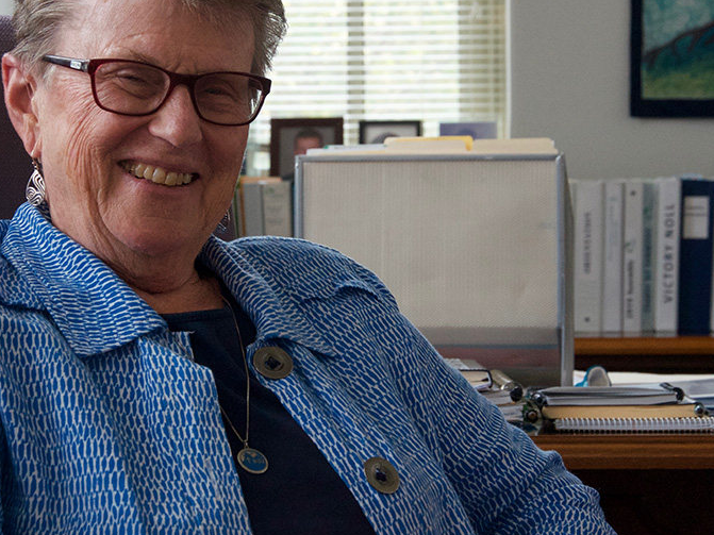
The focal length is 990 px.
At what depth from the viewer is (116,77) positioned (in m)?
0.90

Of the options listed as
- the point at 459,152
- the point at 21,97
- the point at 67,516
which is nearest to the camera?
the point at 67,516

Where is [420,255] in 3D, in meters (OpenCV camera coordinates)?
(0.10, -0.02, 1.54)

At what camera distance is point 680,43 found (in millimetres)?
2870

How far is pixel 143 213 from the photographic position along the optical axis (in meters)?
0.94

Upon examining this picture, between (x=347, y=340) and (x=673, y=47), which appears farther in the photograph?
(x=673, y=47)

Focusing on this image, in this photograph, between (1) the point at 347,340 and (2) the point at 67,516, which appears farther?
(1) the point at 347,340

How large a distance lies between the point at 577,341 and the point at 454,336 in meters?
0.98

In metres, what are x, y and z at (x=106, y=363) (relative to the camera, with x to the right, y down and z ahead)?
(-0.22, 0.08, 0.86)

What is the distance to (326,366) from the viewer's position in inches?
39.5

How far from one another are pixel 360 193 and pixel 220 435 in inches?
29.7

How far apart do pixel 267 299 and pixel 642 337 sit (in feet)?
5.44

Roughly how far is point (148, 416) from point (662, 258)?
77.5 inches

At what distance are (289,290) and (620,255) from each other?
1672mm

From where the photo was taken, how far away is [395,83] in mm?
3166

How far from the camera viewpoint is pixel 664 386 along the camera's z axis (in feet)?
4.58

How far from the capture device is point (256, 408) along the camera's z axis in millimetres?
933

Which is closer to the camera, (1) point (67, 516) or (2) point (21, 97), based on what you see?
(1) point (67, 516)

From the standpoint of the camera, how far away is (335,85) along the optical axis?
3.17 m

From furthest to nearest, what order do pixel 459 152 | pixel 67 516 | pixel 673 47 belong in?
pixel 673 47 > pixel 459 152 > pixel 67 516

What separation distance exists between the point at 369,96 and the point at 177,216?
7.47 feet

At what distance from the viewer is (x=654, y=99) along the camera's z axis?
2883mm

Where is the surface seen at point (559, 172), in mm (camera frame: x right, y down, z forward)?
(301, -141, 1488)
